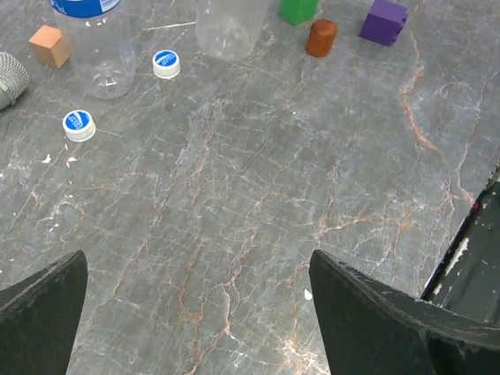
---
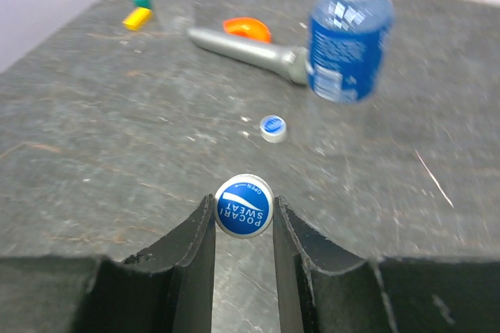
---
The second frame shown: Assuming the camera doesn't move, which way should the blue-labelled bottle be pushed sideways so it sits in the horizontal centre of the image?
Left.
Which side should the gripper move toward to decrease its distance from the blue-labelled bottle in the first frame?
Left.
